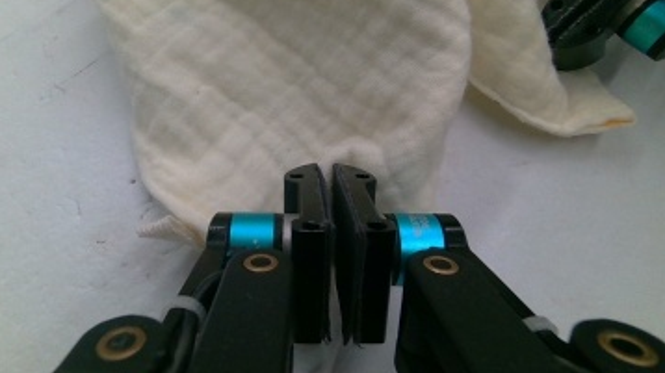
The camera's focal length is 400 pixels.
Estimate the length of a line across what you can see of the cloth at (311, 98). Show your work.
Physical size ≈ 15.5 cm
Edges: (132, 98), (617, 98)
Apparent size = 617 - 132 = 485 px
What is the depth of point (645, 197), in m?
0.12
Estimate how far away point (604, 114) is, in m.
0.13
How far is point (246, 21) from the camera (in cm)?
11.6
